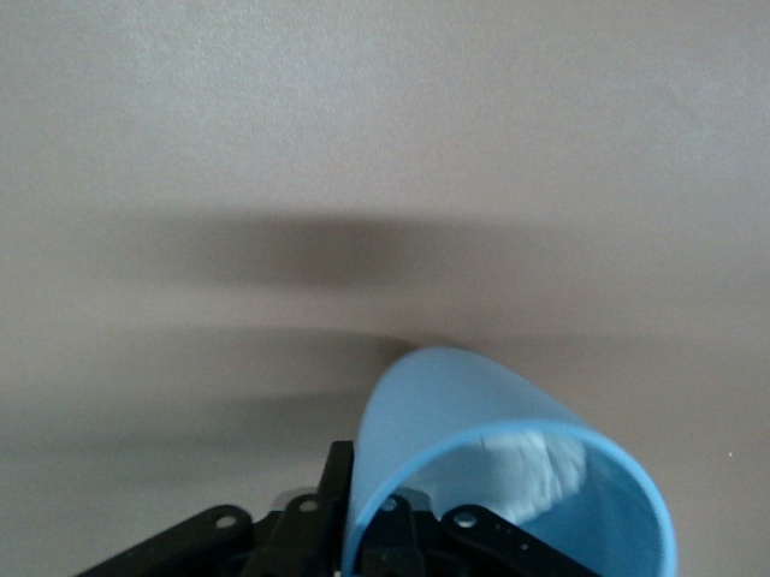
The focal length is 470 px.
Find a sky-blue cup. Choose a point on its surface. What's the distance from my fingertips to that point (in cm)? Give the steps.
Where the fingertips would meet: pixel (359, 469), depth ~ 16.4 cm
Sky-blue cup: pixel (455, 429), depth ~ 12.4 cm
Forward = object depth - fingertip depth = 12.4 - 16.4 = -4.0 cm
Right of the fingertips ~ 2.8 cm
Down from the fingertips ~ -2.6 cm
Distance = sqrt(forward**2 + right**2 + down**2) = sqrt((-4.0)**2 + 2.8**2 + (-2.6)**2) = 5.5 cm
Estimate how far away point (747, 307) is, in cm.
24.5
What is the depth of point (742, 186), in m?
0.223
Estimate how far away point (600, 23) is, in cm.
19.0
